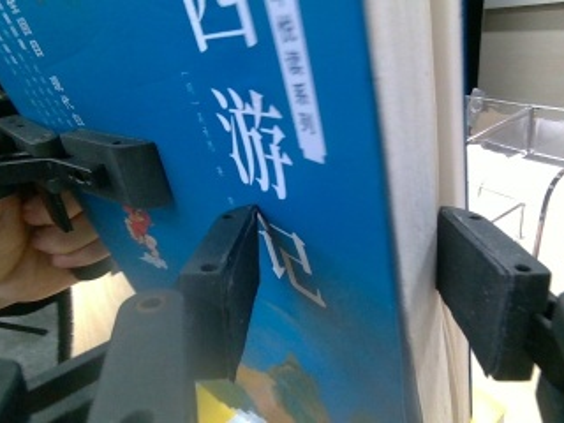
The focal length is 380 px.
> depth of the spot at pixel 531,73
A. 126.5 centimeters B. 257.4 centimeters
A.
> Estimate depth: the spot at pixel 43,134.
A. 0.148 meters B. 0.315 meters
A.
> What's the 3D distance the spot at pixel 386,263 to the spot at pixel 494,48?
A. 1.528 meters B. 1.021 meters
A.
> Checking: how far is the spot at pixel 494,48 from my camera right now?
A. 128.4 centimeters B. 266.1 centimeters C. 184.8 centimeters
A.
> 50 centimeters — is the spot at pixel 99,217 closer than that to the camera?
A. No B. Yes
B.
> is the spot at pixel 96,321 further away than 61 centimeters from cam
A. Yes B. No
B.
